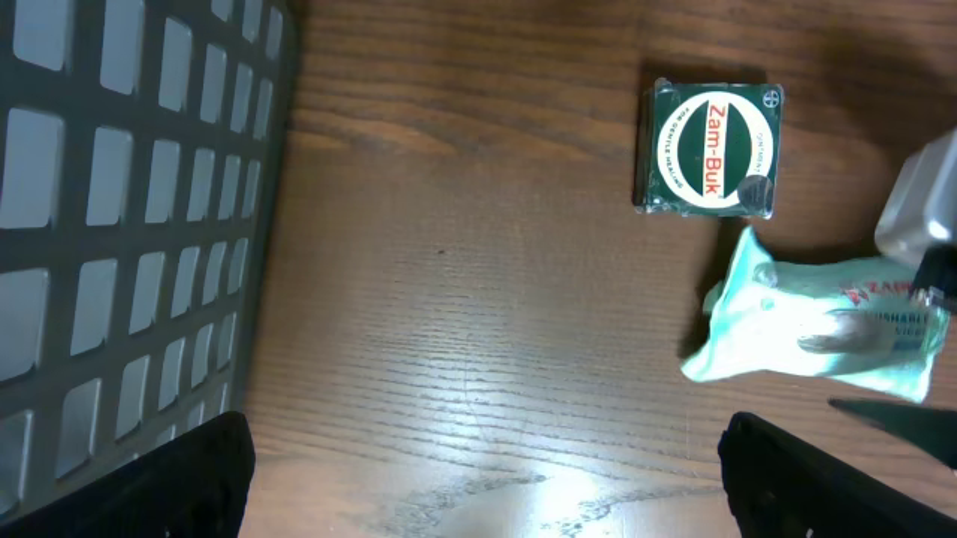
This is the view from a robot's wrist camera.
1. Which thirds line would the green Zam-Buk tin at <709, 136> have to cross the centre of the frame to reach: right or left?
Left.
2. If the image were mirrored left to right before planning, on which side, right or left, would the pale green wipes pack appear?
Left.
